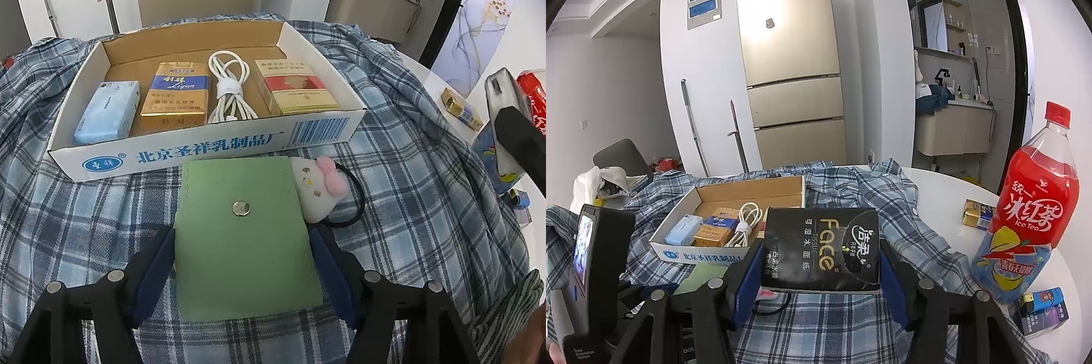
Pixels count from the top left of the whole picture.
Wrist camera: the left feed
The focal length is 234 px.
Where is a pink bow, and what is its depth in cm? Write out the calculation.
Location: (336, 183)
Opposite edges: (321, 156), (342, 197)
Size in pixels = sqrt((342 - 321)^2 + (197 - 156)^2) = 46 px
Physical size: about 3.0 cm
Distance = focal length * physical size / size in pixels = 234 * 3.0 / 46 = 15.3 cm
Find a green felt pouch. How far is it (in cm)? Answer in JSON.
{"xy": [244, 235], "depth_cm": 11.7}
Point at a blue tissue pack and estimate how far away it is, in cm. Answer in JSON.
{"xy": [107, 117], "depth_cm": 15.7}
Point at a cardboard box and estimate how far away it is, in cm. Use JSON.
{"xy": [206, 150], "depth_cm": 15.8}
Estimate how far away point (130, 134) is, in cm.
18.0
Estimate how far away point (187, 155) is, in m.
0.157
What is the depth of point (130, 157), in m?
0.143
